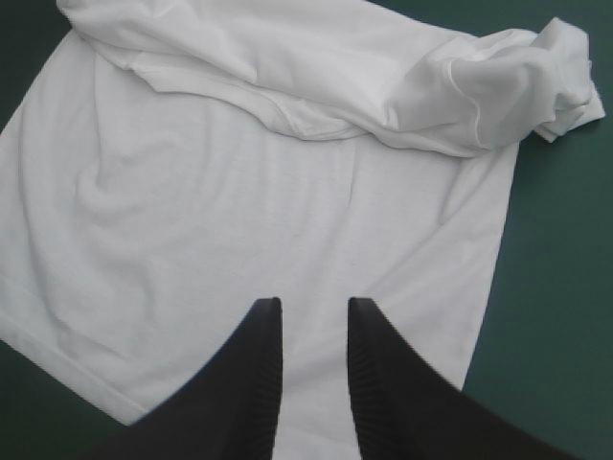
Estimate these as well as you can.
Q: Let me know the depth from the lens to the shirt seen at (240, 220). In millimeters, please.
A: It's about 414 mm away.
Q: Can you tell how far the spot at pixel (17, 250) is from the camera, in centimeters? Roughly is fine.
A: Roughly 47 cm from the viewpoint.
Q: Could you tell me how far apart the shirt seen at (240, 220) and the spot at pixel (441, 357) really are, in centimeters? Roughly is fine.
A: 20 cm
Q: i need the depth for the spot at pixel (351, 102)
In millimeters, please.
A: The camera is 406 mm from the spot at pixel (351, 102).
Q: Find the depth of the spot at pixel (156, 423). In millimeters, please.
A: Its depth is about 68 mm.
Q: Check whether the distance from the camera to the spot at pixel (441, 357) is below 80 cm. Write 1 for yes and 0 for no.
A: 1
